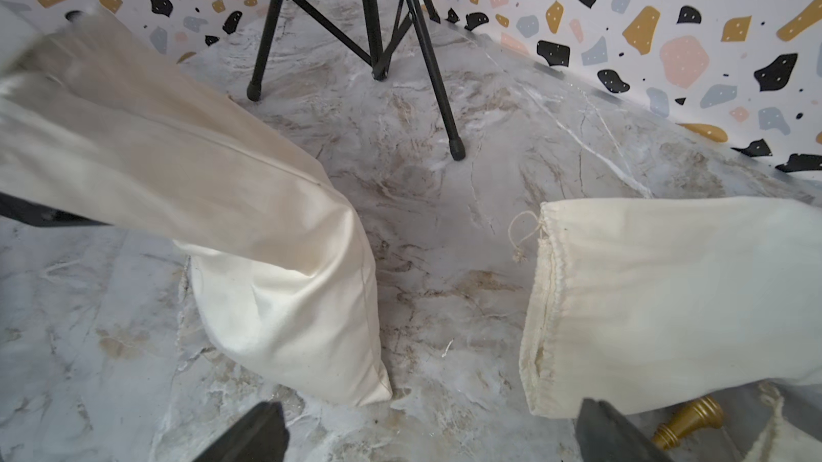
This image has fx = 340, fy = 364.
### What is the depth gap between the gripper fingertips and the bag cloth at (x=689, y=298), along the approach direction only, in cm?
Roughly 15.6 centimeters.

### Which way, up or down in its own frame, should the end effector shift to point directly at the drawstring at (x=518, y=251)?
Down.

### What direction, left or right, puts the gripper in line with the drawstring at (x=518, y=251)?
Right.

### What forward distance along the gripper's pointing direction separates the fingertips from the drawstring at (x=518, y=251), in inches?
Roughly 10.1 inches.

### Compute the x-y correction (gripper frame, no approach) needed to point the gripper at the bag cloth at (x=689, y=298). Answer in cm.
19.9 centimeters right; 8.2 centimeters down.

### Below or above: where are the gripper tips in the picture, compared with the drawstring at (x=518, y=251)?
Below.

